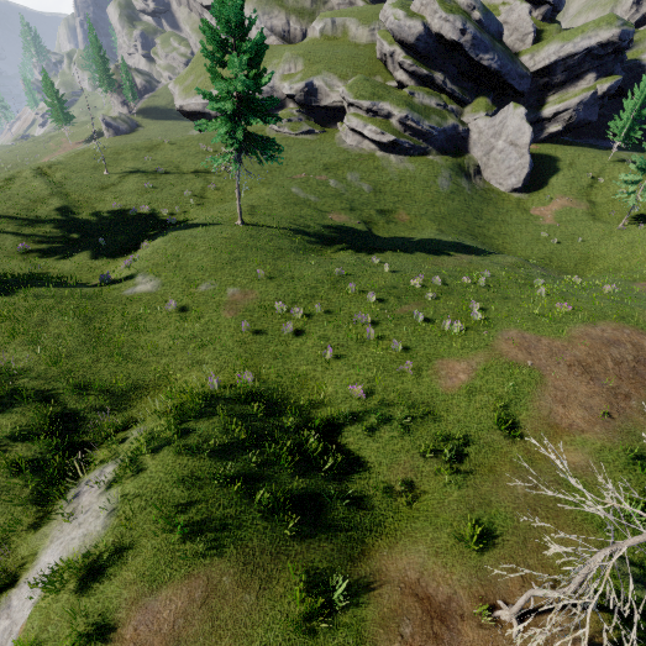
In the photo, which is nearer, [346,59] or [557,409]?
[557,409]

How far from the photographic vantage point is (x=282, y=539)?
10563mm

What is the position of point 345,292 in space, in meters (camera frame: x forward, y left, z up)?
(22.30, -1.31, 1.78)

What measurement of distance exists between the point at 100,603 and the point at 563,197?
2032 inches

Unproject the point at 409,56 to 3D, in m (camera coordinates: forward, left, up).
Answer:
(45.00, -10.18, 31.18)

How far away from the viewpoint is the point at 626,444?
1303 cm

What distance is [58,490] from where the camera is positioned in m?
12.6

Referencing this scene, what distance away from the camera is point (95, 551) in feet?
31.8

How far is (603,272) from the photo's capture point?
33.3 m

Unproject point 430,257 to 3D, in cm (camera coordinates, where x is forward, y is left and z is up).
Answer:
(2969, -824, 503)

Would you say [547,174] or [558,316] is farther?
[547,174]

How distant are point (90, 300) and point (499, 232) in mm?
36438

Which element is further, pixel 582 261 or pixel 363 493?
pixel 582 261

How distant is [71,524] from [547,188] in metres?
52.1

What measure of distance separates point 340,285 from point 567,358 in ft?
39.0

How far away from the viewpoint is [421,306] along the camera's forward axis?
70.5 feet

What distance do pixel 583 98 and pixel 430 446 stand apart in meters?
52.4

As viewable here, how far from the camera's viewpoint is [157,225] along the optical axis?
3028 centimetres

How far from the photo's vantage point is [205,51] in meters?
22.1

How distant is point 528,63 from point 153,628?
198ft

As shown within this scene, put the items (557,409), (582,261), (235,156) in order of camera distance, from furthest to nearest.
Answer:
(582,261)
(235,156)
(557,409)

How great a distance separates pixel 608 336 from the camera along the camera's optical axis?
17710mm

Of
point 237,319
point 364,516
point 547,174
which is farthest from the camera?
point 547,174
